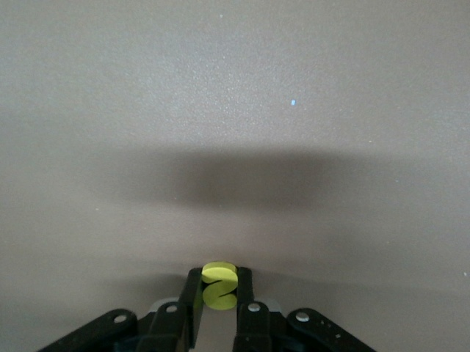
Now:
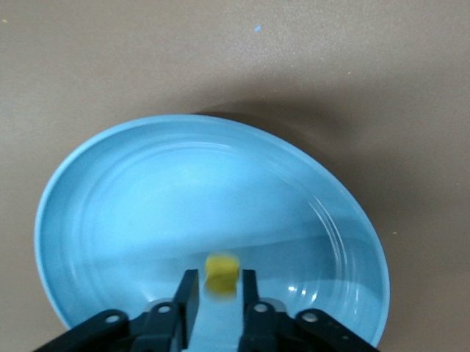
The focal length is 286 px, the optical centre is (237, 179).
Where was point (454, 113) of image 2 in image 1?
[4, 182]
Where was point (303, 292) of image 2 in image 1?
out of view
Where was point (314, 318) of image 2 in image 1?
on the gripper
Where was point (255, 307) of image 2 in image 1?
on the gripper
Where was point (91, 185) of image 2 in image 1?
out of view
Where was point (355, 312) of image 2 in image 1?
out of view
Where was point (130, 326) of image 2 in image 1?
on the gripper
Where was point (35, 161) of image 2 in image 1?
out of view
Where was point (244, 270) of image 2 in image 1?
on the gripper
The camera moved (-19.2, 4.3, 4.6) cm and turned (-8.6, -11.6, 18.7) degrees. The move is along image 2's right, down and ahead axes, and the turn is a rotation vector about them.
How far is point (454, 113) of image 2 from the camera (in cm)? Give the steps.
In image 1: (4, 182)
Lens distortion: small
Corrected for the turn = (4, 182) rotated by (8.6, 11.6, -18.7) degrees = (93, 198)
Parallax in x = 93 - 454 = -361 px
Pixels from centre = 93 - 237 = -144 px
Depth = (focal length * move right - pixels from centre * move ahead) / parallax = (286 * (-19.2) - (-144) * 4.6) / (-361) = (-5491.2 - (-662.4)) / (-361) = -4828.8 / (-361) = 13.4 cm
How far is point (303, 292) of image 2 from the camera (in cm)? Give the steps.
In image 1: out of view, so can't triangulate
Depth: about 16.5 cm
